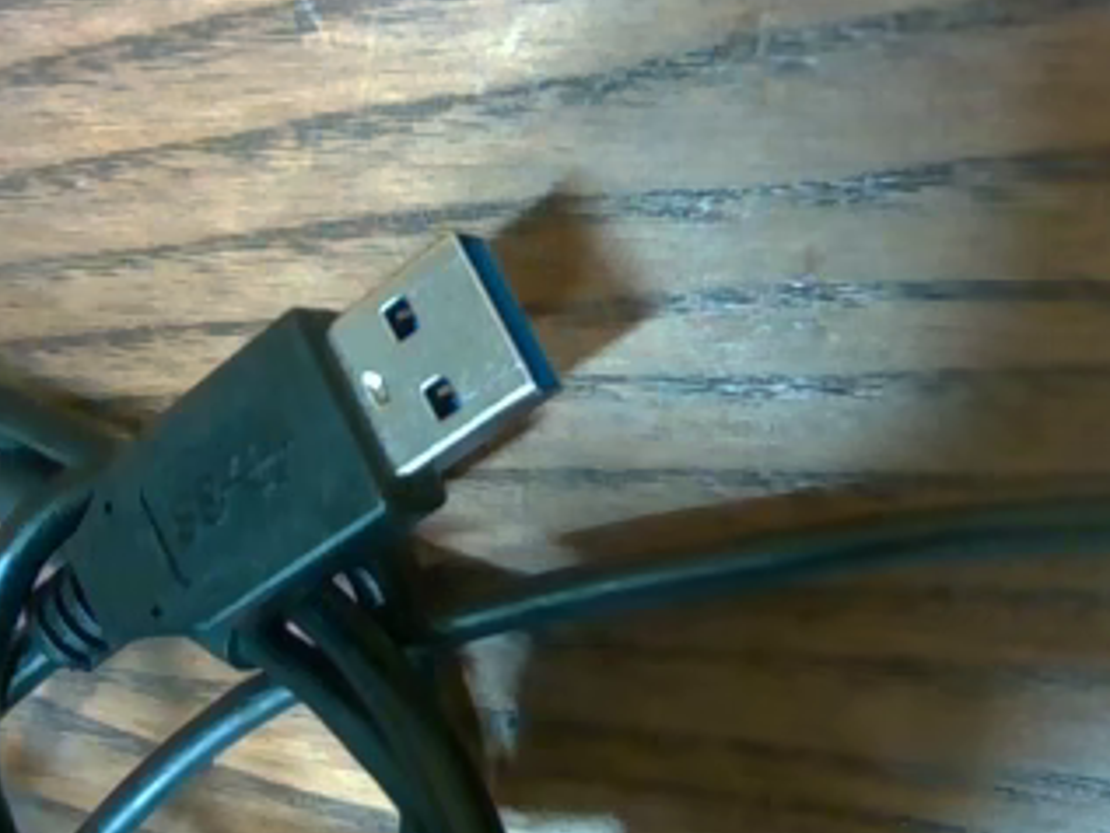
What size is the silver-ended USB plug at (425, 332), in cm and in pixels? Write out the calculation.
True size ≈ 1.3 cm
Edge pixels: (393, 273), (486, 441)
Apparent size = √((486 - 393)² + (441 - 273)²) = 192 px
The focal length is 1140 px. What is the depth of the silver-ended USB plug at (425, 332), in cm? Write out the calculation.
Distance from the camera = focal length · true size / apparent size = 1140 · 1.3 / 192 = 7.7 cm
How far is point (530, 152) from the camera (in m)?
0.089
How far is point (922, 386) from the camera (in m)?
0.084
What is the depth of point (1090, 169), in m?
0.076
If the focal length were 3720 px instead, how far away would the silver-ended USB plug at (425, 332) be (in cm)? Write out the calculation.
Distance from the camera = focal length · true size / apparent size = 3720 · 1.3 / 192 = 25.2 cm
